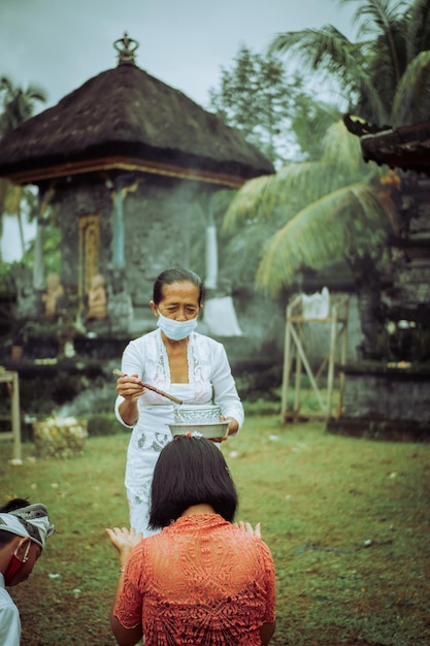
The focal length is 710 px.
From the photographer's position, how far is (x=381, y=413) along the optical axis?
31.0 ft

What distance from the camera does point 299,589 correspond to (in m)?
4.19

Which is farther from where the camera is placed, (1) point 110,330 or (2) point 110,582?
(1) point 110,330

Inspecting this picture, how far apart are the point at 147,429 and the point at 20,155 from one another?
10873 millimetres

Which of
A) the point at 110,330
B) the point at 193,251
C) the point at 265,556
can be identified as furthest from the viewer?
the point at 193,251

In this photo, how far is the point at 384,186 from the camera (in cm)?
1338

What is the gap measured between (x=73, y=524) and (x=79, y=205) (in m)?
8.98

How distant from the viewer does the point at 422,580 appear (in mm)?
4281

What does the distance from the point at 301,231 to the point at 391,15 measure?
4.10 metres

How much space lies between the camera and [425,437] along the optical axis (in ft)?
29.8

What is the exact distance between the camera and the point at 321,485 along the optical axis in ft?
22.4

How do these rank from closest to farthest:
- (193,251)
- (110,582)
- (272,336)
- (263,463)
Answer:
(110,582)
(263,463)
(272,336)
(193,251)

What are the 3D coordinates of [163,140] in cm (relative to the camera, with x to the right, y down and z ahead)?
(-87, -307, 1197)

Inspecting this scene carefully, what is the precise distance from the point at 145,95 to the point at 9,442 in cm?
672

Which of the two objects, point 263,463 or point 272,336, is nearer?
point 263,463

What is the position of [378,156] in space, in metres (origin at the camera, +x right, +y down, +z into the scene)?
(1.26, -1.28, 5.45)

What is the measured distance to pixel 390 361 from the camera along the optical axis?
9.98m

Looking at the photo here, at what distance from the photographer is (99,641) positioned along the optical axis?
11.6ft

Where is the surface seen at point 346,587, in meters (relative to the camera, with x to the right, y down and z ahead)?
(0.78, 1.57, 4.20)

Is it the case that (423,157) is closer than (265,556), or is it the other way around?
(265,556)

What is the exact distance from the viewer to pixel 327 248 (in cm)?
1570

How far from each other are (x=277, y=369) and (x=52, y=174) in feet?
18.3

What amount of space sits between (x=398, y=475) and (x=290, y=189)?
930 cm
